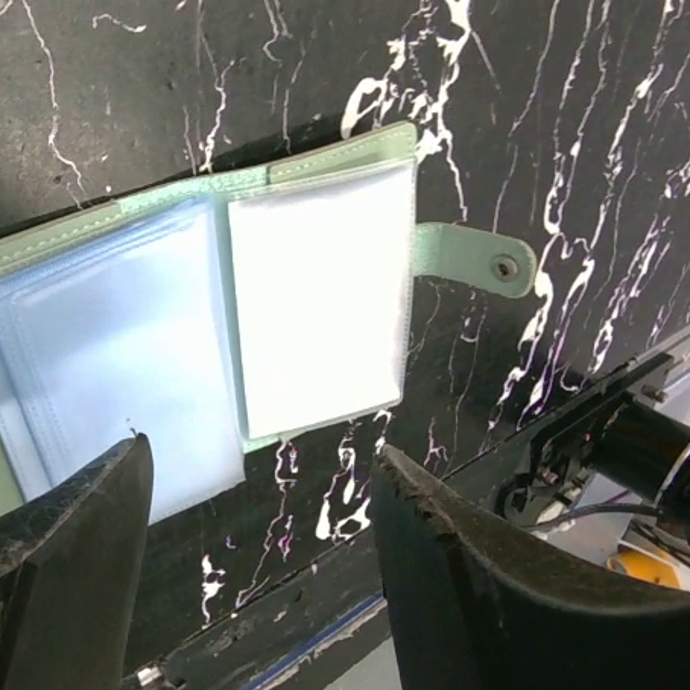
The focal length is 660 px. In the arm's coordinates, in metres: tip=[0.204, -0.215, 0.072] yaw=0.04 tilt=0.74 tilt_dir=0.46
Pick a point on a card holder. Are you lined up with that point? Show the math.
Card holder: at (90, 335)
Going straight down, the gripper lands at: (140, 354)
Error right in the picture ≈ -0.014 m
Error up in the picture ≈ 0.012 m
Picture right, in the arm's axes = (cos(yaw), sin(yaw)) = (cos(0.04), sin(0.04)) = (0.999, 0.040)
Picture up, in the arm's axes = (-sin(yaw), cos(yaw)) = (-0.040, 0.999)
Move = error right × picture right + error up × picture up = -0.014 × (0.999, 0.040) + 0.012 × (-0.040, 0.999) = (-0.014, 0.011) m
Target = tip + move = (0.204, -0.215) + (-0.014, 0.011) = (0.190, -0.204) m
Distance to move = √((-0.014)² + 0.011²) = 0.018 m
Lined up (within 0.02 m)? 0.018 < 0.02, so yes
